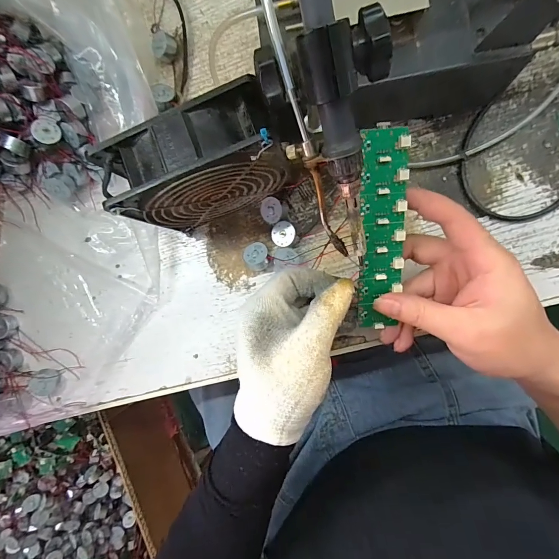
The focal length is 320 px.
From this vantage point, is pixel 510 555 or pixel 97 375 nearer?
pixel 510 555

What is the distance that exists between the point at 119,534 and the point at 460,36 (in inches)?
29.57

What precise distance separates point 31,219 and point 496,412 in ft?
1.85

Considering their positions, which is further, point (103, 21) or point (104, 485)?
point (104, 485)

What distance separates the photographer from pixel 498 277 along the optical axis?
0.20 metres

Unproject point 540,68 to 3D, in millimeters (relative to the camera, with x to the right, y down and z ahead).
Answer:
(222, -179, 274)

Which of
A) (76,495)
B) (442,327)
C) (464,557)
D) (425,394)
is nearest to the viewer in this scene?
(442,327)

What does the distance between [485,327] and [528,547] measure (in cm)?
17.1

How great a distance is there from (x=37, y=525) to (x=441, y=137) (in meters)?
0.75

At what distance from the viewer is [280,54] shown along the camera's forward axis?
16.5cm

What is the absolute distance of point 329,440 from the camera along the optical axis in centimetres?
38.0

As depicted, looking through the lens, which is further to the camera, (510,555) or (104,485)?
(104,485)

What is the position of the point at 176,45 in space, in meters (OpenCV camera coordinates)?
(-0.100, -0.227, 0.312)

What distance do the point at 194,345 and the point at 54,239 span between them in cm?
18.6

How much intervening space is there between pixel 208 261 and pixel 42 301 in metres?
0.19

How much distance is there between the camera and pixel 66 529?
51.9 centimetres

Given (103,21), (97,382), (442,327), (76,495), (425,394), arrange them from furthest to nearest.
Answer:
(76,495), (425,394), (97,382), (103,21), (442,327)

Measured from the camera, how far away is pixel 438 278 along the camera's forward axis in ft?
0.79

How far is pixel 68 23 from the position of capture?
0.27 m

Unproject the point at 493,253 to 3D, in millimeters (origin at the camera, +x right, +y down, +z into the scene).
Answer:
(135, -16, 203)

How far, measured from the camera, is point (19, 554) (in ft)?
1.69

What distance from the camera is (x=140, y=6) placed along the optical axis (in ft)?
1.07

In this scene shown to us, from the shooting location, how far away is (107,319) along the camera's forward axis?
0.33 meters
